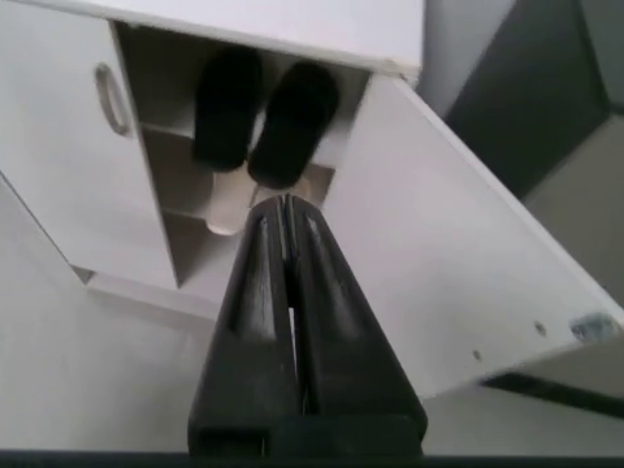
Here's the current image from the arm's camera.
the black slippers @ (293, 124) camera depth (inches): 26.1
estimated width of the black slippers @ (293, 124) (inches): 3.7
